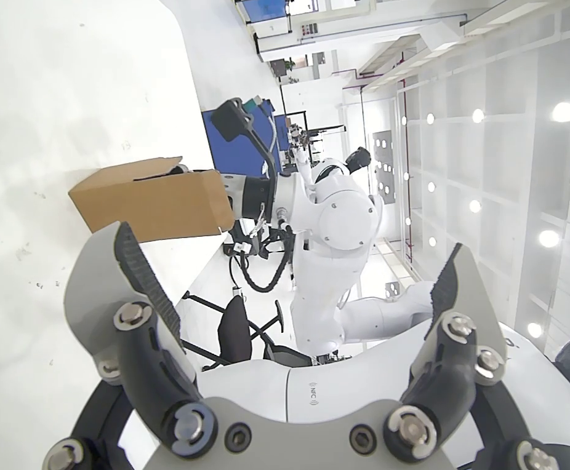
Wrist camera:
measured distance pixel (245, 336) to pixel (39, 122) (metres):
1.63
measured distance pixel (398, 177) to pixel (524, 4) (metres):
3.92
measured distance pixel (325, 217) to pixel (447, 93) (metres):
7.29
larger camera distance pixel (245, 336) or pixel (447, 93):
pixel (447, 93)
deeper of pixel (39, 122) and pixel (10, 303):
pixel (39, 122)
